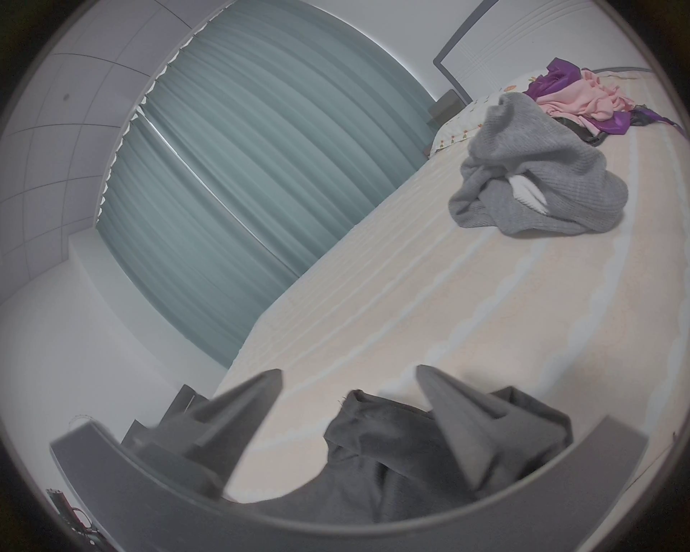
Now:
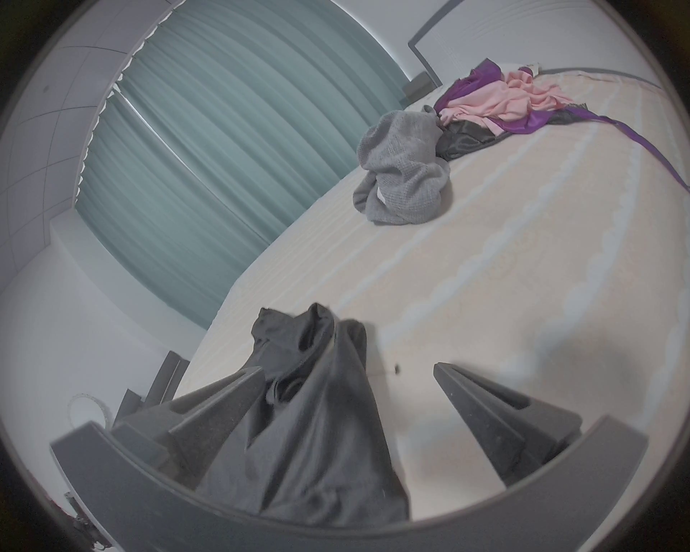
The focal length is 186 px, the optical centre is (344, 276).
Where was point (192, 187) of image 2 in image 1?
[216, 215]
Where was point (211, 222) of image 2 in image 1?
[235, 253]
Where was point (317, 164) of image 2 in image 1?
[349, 191]
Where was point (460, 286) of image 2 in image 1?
out of view
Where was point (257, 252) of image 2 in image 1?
[285, 285]
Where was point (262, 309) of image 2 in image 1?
[355, 399]
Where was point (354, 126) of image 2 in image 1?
[384, 150]
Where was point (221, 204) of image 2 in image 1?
[246, 234]
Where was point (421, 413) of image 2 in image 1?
out of view
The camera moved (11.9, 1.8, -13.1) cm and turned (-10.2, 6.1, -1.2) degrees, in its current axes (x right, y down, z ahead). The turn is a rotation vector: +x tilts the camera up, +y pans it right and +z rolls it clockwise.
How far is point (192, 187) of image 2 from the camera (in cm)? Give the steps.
In image 1: (216, 215)
Lens distortion: too large to triangulate
Depth by eye ≈ 116.9 cm
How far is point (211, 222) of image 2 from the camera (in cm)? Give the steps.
In image 1: (235, 253)
Lens distortion: too large to triangulate
Depth by eye ≈ 135.7 cm
